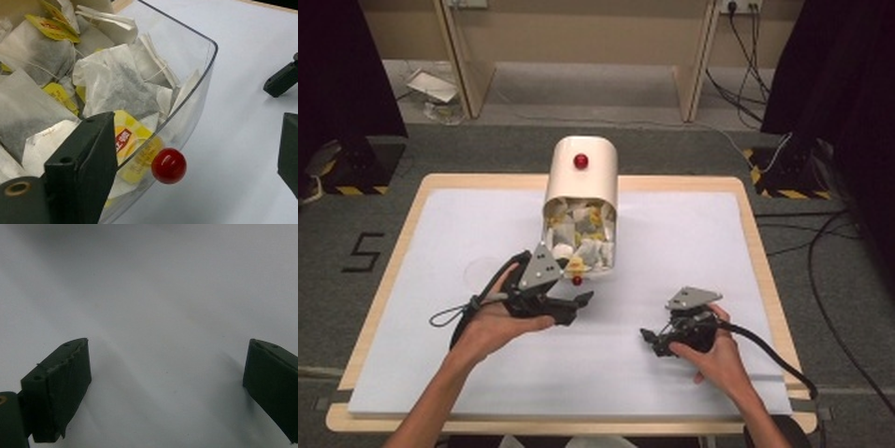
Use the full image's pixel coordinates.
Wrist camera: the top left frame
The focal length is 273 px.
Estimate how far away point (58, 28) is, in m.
0.190
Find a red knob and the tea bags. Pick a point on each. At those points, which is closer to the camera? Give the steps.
Red knob: pixel (169, 166), depth ≈ 12.8 cm
Tea bags: pixel (30, 95), depth ≈ 15.6 cm
Comparison: 12.8 < 15.6
Answer: red knob
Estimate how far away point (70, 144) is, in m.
0.077
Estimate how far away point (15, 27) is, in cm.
19.3
